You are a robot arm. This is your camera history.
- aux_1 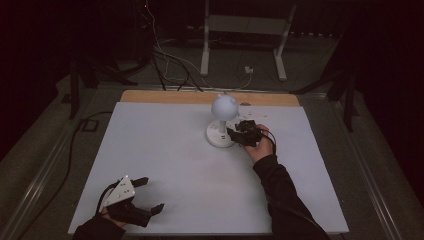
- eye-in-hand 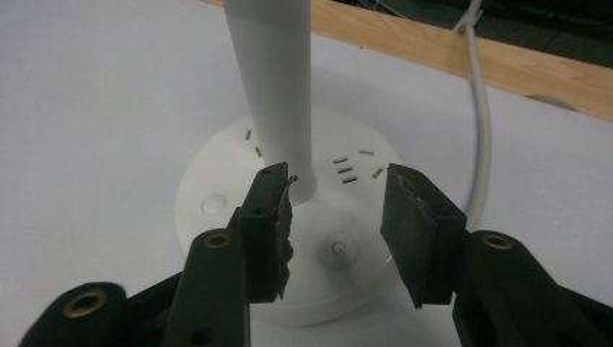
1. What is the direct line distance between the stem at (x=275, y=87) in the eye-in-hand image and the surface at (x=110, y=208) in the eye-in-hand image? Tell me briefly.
It comes to 14.7 cm.
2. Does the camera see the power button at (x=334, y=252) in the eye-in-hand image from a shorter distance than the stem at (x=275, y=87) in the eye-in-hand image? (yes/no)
no
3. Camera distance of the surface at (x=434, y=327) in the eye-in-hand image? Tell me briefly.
I'd say 14.2 cm.
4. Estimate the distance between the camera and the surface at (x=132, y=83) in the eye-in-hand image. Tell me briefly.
I'd say 25.4 cm.
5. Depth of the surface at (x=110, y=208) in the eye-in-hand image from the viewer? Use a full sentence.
The camera is 18.6 cm from the surface at (x=110, y=208) in the eye-in-hand image.
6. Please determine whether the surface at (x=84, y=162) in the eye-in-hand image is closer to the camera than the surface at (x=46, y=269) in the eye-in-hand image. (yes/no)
no
